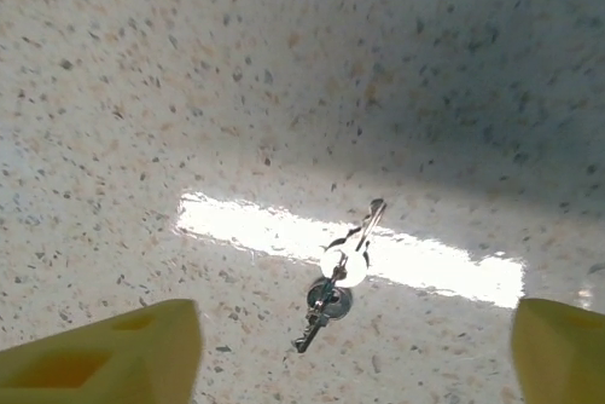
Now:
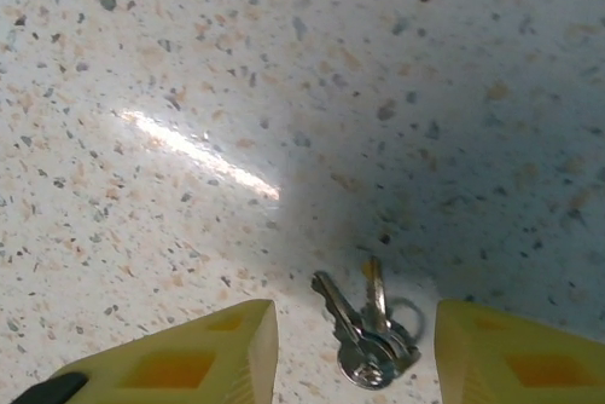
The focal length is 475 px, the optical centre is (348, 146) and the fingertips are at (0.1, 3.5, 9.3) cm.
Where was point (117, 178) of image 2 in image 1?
[99, 178]
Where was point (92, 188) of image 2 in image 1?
[87, 191]
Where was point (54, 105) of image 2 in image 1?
[52, 142]
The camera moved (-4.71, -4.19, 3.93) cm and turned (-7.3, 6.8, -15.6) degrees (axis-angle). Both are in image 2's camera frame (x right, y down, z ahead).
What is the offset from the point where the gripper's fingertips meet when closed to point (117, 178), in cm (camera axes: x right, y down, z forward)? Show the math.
Match in image 1: (99, 178)
Lens distortion: small
With the camera's turn undone = (99, 178) rotated by (7.3, -6.8, 15.6) degrees = (29, 36)
Shift in y = 36 - 178 = -142 px
Pixels from centre = 36 - 146 = -110 px
Depth = (focal length × move down - pixels from centre × move ahead) / shift = (475 × (-4.19) - (-110) × 3.93) / (-142) = (-1990.25 - (-432.3)) / (-142) = -1557.95 / (-142) = 11.0 cm
Right of the camera = (x - centre x) × depth / focal length = (117 - 348) × 11.0 / 475 = -5.3 cm
Down from the camera = (y - centre y) × depth / focal length = (178 - 146) × 11.0 / 475 = 0.7 cm
From the fingertips = (right, down, depth) - fingertips = (-5.3, 0.7, 11.0) - (0.1, 3.5, 9.3) = (-5.4, -2.8, 1.7) cm
Between the fingers? no
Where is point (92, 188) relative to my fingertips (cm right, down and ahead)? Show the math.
Match in image 1: (87, 191)
Lens distortion: small
With the camera's turn undone = (87, 191) rotated by (7.3, -6.8, 15.6) degrees = (13, 46)
Shift in y = 46 - 188 = -142 px
Pixels from centre = 46 - 146 = -100 px
Depth = (focal length × move down - pixels from centre × move ahead) / shift = (475 × (-4.19) - (-100) × 3.93) / (-142) = (-1990.25 - (-393)) / (-142) = -1597.25 / (-142) = 11.2 cm
Right of the camera = (x - centre x) × depth / focal length = (92 - 348) × 11.2 / 475 = -6.0 cm
Down from the camera = (y - centre y) × depth / focal length = (188 - 146) × 11.2 / 475 = 1.0 cm
From the fingertips = (right, down, depth) - fingertips = (-6.0, 1.0, 11.2) - (0.1, 3.5, 9.3) = (-6.1, -2.5, 1.9) cm
Between the fingers? no
